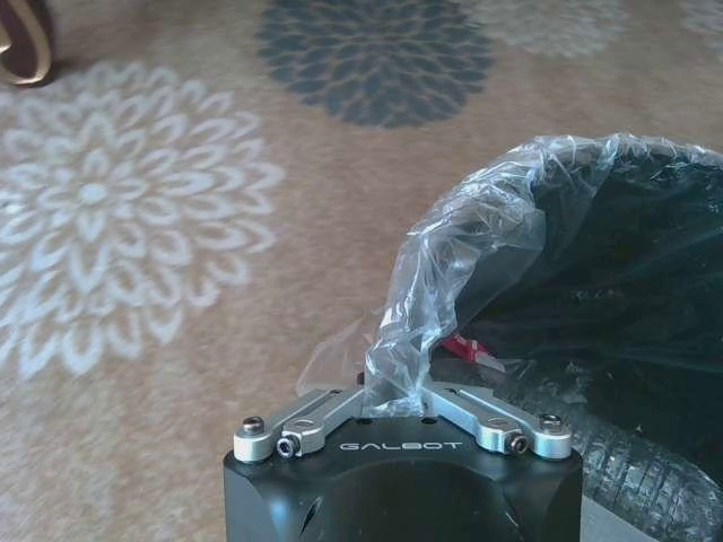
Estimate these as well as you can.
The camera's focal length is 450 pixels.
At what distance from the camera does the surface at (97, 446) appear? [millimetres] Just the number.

420

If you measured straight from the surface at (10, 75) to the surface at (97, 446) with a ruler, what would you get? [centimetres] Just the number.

49.9

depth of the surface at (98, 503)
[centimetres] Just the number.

40.1

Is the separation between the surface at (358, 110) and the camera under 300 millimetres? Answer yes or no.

No

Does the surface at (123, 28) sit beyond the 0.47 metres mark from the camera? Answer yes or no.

Yes

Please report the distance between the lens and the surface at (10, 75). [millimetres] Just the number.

576

